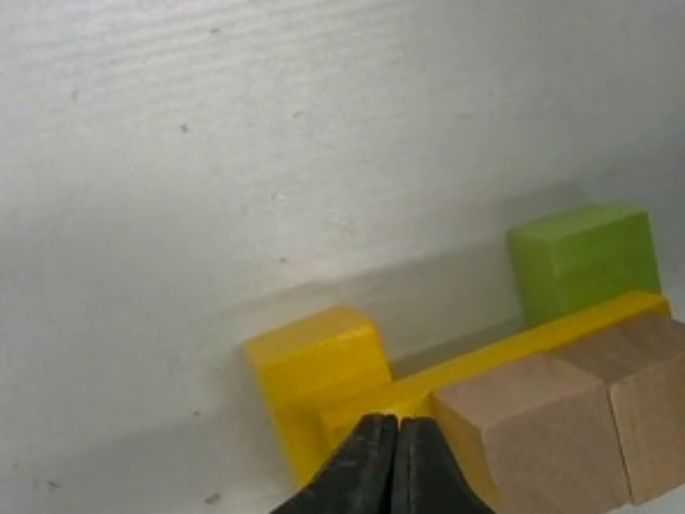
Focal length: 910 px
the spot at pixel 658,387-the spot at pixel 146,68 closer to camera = The spot at pixel 658,387
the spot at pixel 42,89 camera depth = 7 in
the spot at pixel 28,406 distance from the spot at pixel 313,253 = 3 in
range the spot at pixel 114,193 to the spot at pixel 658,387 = 4 in
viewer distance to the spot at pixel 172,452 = 8 in
